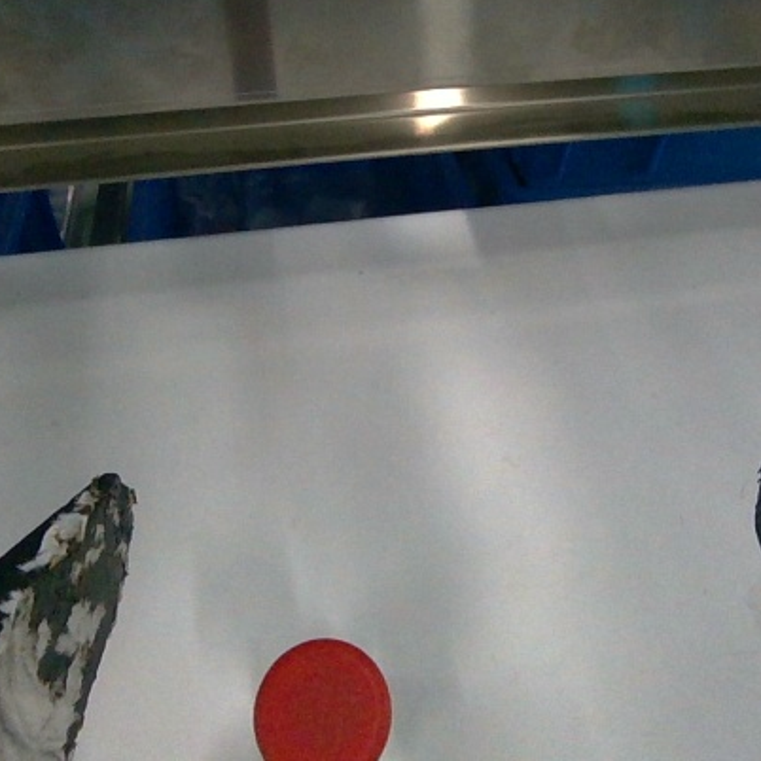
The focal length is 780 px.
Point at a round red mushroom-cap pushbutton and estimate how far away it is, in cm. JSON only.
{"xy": [324, 695], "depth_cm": 20.8}
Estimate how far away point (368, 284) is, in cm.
38.9
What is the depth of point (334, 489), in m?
0.325
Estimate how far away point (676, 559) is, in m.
0.316
